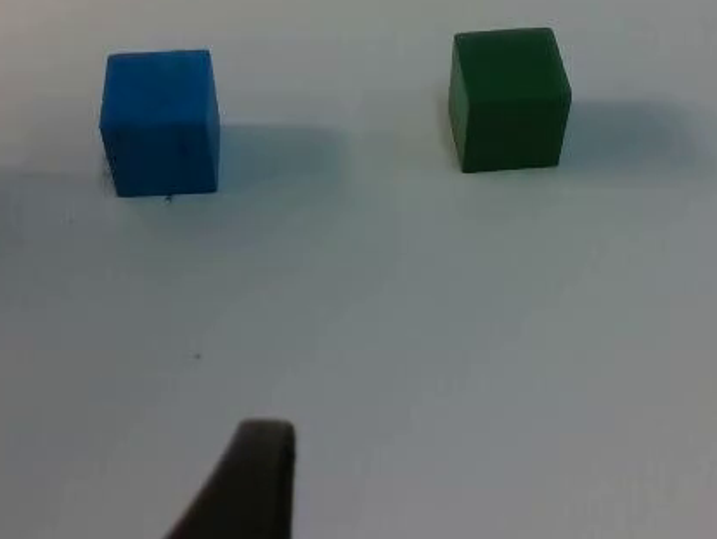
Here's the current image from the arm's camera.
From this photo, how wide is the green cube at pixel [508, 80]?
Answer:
2.5 inches
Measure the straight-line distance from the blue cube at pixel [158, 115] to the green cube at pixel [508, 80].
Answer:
6.4 inches
